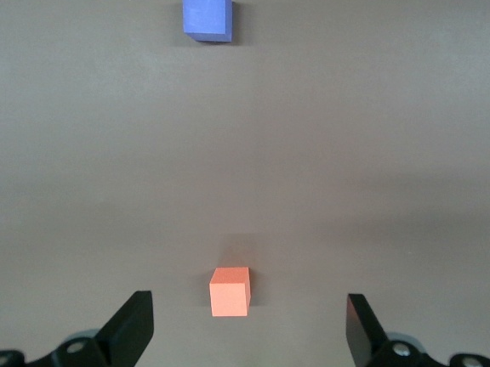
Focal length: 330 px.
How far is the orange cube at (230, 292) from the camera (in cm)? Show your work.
Real size: about 8.3 cm
Opposite edges: (230, 267), (230, 316)
Size in pixels = 316 - 267 = 49 px
Distance = focal length * real size / size in pixels = 330 * 8.3 / 49 = 55.9 cm
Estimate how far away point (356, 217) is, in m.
0.571
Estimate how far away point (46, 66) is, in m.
0.527
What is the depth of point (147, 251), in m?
0.594
